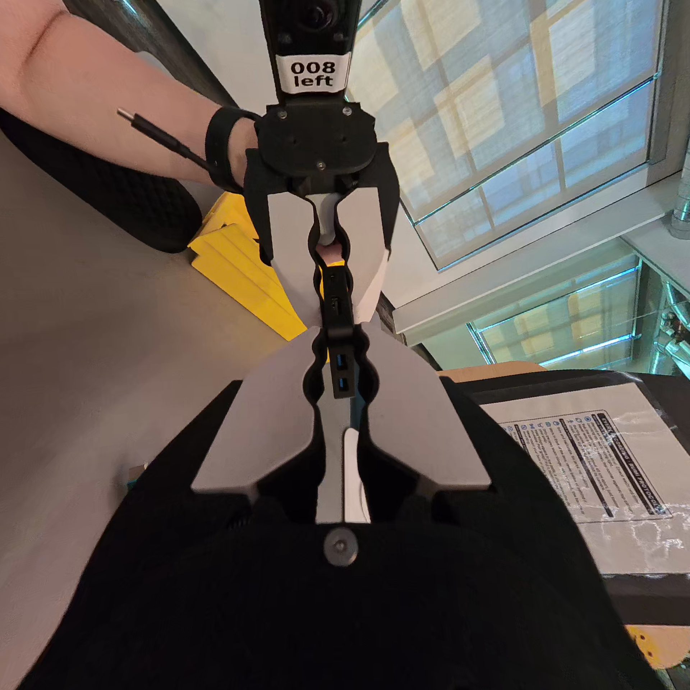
Pick the nearer of the point at (79, 54) and the point at (391, 279).
=> The point at (79, 54).
Which is closest to the camera between the point at (598, 186) and the point at (679, 410)?
=> The point at (679, 410).
how much behind the point at (645, 127) is the point at (449, 343)
=> 2.01 meters.
How far is the point at (655, 134) from where the picture was taken?
=> 2.45 meters.
What's the as-the-crow-flies distance from the point at (655, 134) to the point at (391, 279)?
=> 2.53 meters.
